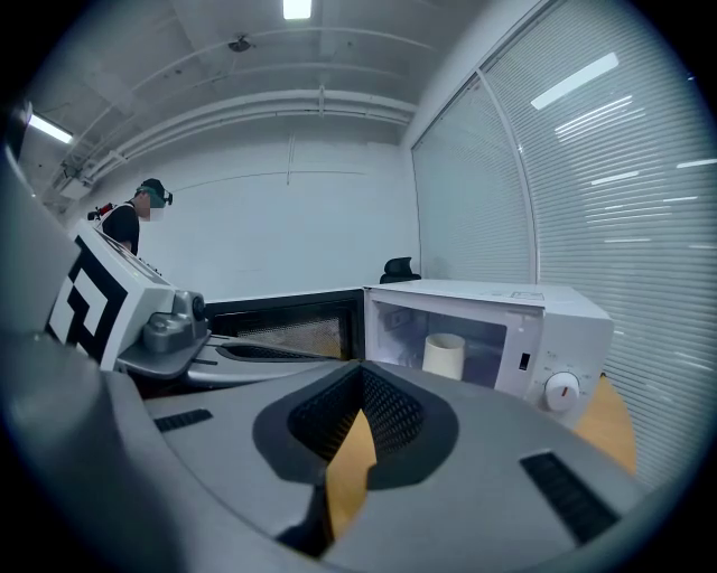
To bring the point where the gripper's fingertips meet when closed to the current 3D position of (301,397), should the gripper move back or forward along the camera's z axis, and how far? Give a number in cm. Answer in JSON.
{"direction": "back", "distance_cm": 4.4}

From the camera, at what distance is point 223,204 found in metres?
1.608

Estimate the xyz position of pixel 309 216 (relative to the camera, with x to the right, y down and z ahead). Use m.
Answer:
(-0.577, -0.769, 1.829)

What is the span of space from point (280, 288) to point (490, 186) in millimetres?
2089

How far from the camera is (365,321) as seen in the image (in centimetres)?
42.2

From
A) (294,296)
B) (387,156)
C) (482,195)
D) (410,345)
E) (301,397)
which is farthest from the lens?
(387,156)

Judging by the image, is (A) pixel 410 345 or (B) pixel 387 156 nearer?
(A) pixel 410 345

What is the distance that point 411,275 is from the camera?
158.1 centimetres

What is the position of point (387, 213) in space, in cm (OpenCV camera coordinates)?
(33.2, -86.2, 197.3)

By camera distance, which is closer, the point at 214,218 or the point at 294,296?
the point at 294,296

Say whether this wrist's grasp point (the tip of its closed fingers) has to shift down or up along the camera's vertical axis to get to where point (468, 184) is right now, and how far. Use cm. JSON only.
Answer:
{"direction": "up", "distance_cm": 78.6}

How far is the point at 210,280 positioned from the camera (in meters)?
1.612

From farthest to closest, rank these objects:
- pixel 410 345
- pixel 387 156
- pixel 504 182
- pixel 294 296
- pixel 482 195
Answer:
pixel 387 156, pixel 482 195, pixel 504 182, pixel 410 345, pixel 294 296

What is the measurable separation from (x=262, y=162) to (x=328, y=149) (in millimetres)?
854

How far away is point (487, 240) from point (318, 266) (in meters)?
1.606

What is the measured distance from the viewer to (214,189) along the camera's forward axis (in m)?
1.564

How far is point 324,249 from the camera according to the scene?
1874 millimetres

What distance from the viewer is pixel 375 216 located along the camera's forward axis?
195.6 centimetres

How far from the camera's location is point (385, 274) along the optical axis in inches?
74.48

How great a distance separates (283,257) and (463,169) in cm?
190.4

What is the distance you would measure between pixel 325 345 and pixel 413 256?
1.710m

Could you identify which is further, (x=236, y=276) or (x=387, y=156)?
(x=387, y=156)

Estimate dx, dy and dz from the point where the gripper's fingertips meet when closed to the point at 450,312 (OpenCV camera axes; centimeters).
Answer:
(15.3, -0.5, 14.4)

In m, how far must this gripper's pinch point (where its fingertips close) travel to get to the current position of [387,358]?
0.395

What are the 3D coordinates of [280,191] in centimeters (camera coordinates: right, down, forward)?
(-93.6, -108.1, 174.9)

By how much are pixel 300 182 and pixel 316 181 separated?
0.189 meters

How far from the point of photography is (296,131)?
171.5 centimetres
